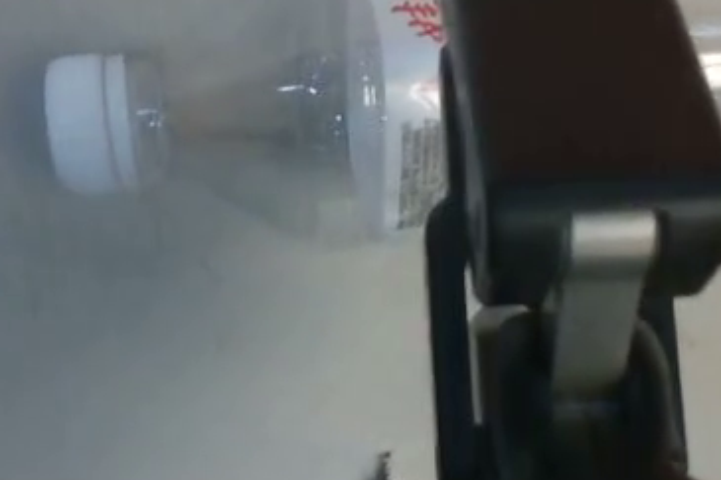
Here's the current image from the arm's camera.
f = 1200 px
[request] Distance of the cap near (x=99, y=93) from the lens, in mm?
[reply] Approx. 272 millimetres
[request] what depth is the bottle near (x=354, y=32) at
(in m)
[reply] Approx. 0.265 metres
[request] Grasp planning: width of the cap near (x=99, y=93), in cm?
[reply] Approx. 2.5 centimetres
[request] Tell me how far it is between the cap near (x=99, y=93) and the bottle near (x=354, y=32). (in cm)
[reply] Approx. 5.9 centimetres
